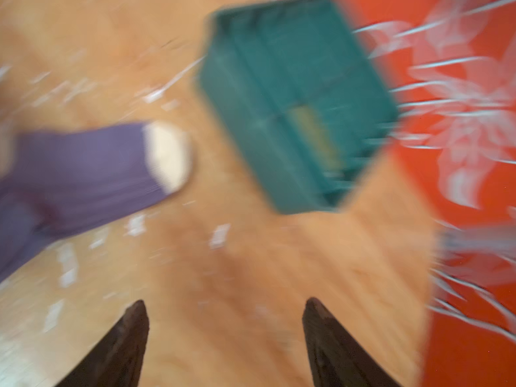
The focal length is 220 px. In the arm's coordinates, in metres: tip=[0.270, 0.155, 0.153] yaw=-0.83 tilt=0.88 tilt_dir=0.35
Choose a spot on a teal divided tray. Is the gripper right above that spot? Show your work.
Teal divided tray: pixel (292, 86)
Spot straight below the gripper: (164, 284)
Gap right in the picture ≈ 0.145 m
Gap up in the picture ≈ 0.234 m
Picture right, in the arm's axes = (cos(yaw), sin(yaw)) = (cos(-0.83), sin(-0.83)) = (0.675, -0.738)
Picture up, in the arm's axes = (-sin(yaw), cos(yaw)) = (0.738, 0.675)
Move = gap right × picture right + gap up × picture up = 0.145 × (0.675, -0.738) + 0.234 × (0.738, 0.675) = (0.271, 0.051) m
New position = tip + move = (0.270, 0.155) + (0.271, 0.051) = (0.541, 0.206) m
Length of the move = √(0.271² + 0.051²) = 0.276 m
Lined up (within 0.02 m)? 0.276 ≥ 0.02, so no
